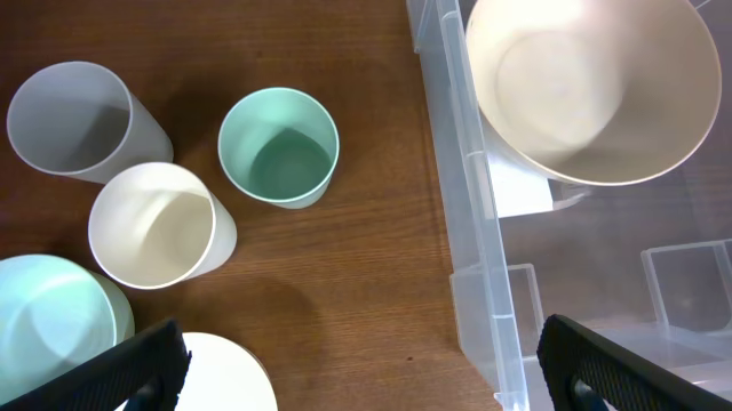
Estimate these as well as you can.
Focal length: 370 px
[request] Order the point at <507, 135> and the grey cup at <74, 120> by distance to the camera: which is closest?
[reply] Should be the grey cup at <74, 120>.
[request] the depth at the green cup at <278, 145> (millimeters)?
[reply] The camera is 309 millimeters from the green cup at <278, 145>.
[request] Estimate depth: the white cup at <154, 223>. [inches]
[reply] 11.1 inches, roughly.
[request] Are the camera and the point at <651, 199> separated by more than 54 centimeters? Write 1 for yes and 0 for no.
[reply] 0
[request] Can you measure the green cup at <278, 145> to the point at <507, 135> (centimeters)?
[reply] Close to 20.0 centimeters.
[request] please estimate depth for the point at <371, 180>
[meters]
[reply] It's about 0.323 meters away.
